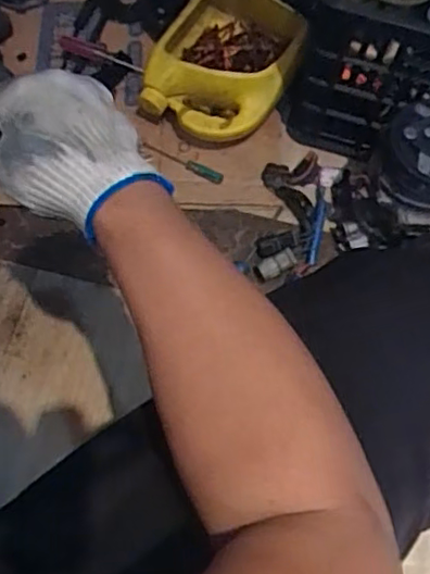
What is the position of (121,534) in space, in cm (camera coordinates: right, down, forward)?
(-5.8, 14.9, 42.3)

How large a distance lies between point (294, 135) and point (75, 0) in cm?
39.7

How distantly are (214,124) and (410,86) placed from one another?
24.9 centimetres

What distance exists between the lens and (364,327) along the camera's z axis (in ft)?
1.41

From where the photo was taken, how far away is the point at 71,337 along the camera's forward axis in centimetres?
84.8

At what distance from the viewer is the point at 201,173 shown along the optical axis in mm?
909

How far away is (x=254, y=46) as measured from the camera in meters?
0.94

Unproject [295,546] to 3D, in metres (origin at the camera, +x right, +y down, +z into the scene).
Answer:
(0.033, 0.105, 0.287)

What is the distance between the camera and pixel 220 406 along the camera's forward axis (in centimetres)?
33.5

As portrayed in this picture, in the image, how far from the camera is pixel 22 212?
2.894ft

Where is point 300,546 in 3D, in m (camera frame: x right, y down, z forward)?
(0.035, 0.105, 0.288)

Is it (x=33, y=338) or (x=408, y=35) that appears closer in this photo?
(x=408, y=35)

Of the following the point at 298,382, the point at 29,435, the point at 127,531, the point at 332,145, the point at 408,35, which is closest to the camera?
the point at 298,382

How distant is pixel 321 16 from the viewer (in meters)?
0.83

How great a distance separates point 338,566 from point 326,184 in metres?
0.71

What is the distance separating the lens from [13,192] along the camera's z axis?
403 millimetres

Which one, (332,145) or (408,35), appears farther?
(332,145)

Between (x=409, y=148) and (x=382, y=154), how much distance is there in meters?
0.11

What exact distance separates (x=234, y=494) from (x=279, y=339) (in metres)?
0.08

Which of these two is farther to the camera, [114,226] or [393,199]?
[393,199]

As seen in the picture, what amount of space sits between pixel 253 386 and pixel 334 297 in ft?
0.40

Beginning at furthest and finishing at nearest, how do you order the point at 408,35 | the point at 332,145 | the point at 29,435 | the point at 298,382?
the point at 332,145, the point at 29,435, the point at 408,35, the point at 298,382

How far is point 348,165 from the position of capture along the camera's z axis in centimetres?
94.1
